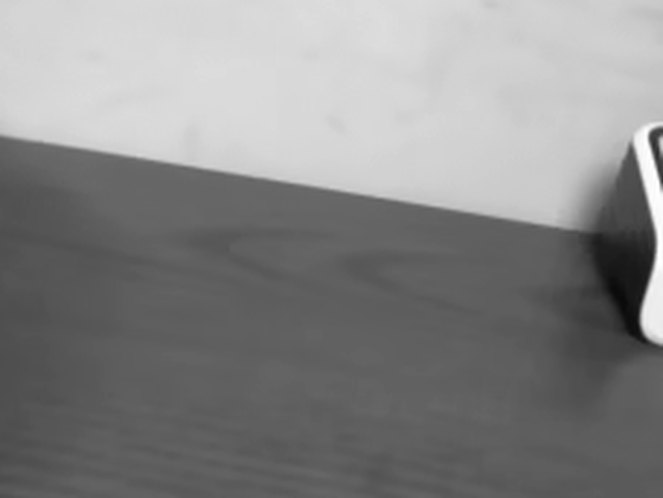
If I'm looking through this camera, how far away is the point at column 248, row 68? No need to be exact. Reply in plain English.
The point at column 248, row 68 lies at roughly 58 cm from the camera.
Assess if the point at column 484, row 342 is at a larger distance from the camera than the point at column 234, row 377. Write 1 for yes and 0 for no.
1
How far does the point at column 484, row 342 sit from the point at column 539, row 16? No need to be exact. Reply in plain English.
The 3D distance between the point at column 539, row 16 and the point at column 484, row 342 comes to 21 cm.
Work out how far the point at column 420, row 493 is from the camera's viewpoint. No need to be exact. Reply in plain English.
The camera is separated from the point at column 420, row 493 by 37 cm.
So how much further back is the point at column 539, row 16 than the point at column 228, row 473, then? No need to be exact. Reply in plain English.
The difference in camera distance, the point at column 539, row 16 minus the point at column 228, row 473, is 21 cm.
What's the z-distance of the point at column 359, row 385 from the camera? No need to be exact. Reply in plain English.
The point at column 359, row 385 has a depth from the camera of 43 cm.
